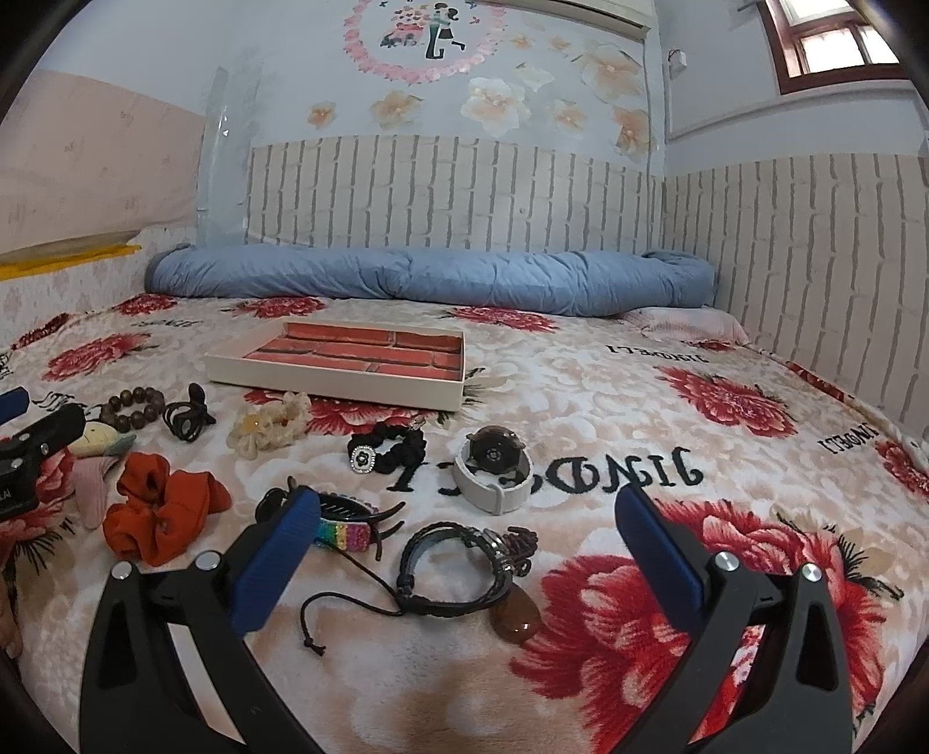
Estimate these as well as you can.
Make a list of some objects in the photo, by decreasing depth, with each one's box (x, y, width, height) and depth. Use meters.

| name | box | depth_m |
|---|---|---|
| rolled blue blanket | [146, 244, 569, 73] | 0.977 |
| pink pillow | [620, 307, 130, 38] | 0.894 |
| white wristwatch | [452, 426, 82, 89] | 0.287 |
| black braided bracelet | [348, 422, 78, 70] | 0.282 |
| beige scrunchie | [227, 393, 83, 67] | 0.272 |
| black hair tie | [162, 383, 54, 60] | 0.260 |

